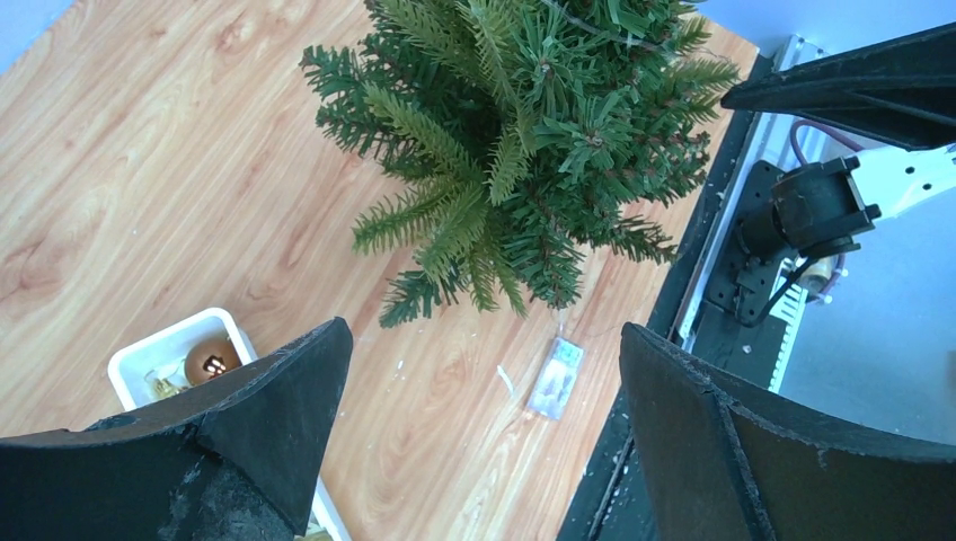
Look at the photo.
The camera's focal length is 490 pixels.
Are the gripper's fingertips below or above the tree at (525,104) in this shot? Below.
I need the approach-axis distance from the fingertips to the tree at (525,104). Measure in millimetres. 69 mm.
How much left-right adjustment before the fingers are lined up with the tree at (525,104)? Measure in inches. Right 0.6 in.
